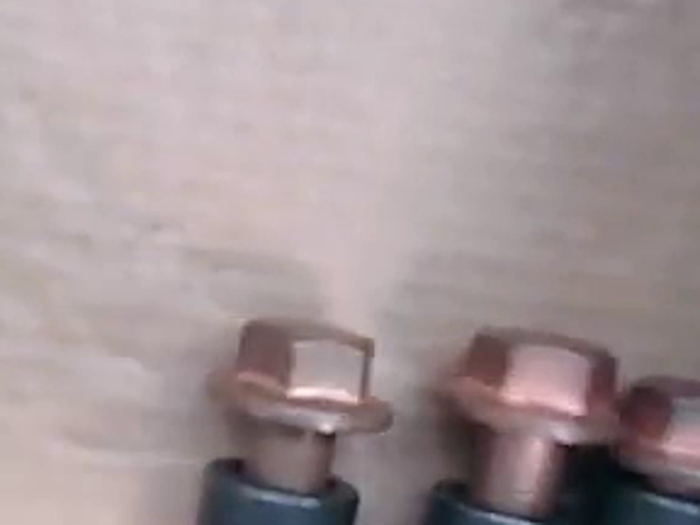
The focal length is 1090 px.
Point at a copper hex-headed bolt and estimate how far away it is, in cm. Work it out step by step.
Position in the image: (538, 390)
Opposite edges: (531, 331), (531, 516)
Size in pixels = 516 - 331 = 185 px
Actual size ≈ 2.1 cm
Depth = focal length · actual size / size in pixels = 1090 · 2.1 / 185 = 12.4 cm
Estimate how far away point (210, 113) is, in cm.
13.1
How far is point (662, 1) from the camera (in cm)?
12.5
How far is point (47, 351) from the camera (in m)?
0.137
